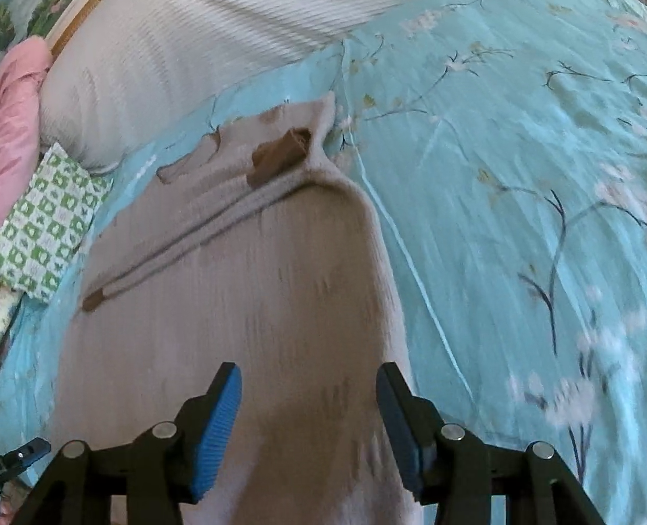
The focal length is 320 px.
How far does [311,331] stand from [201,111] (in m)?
0.543

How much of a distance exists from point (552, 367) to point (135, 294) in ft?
1.167

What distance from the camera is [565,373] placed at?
0.314 ft

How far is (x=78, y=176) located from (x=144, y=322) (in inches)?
21.02

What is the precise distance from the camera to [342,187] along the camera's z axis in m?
0.232

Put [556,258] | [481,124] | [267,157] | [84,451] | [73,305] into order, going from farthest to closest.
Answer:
[73,305] > [267,157] > [481,124] > [556,258] > [84,451]

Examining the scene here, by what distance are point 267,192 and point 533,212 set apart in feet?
0.717

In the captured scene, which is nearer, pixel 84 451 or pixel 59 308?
pixel 84 451

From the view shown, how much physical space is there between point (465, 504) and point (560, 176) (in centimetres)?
17.5

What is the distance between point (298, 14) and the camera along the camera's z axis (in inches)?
17.79

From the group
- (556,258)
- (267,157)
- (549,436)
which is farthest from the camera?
(267,157)

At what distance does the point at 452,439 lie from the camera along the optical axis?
0.228 ft

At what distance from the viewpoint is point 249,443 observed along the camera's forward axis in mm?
153

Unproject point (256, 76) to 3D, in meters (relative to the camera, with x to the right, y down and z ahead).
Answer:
(-0.120, -0.352, 0.523)

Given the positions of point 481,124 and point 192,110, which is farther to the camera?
point 192,110

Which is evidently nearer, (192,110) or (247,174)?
(247,174)

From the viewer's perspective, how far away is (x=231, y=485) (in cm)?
14.3

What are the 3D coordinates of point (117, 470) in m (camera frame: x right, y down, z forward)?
(-0.052, 0.052, 0.057)

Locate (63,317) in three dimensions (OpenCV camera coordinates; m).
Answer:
(-0.457, 0.087, 0.426)

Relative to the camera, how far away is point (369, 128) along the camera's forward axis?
0.961ft

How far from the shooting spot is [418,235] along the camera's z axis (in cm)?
18.0

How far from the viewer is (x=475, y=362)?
12.1cm

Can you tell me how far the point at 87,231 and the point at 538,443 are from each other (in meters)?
0.779
